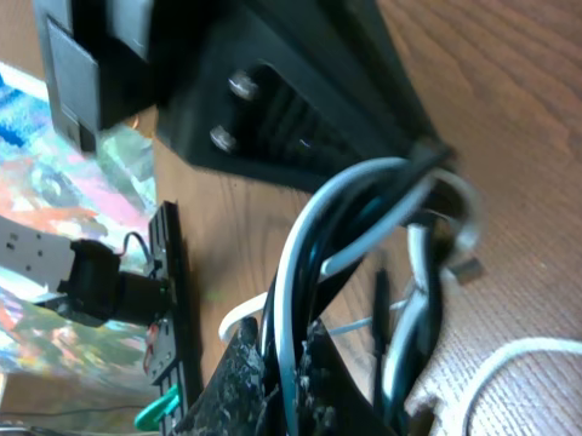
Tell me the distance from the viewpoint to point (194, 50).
9.3 centimetres.
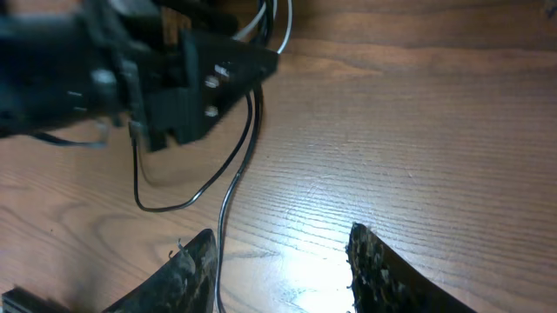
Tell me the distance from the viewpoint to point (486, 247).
21.4 centimetres.
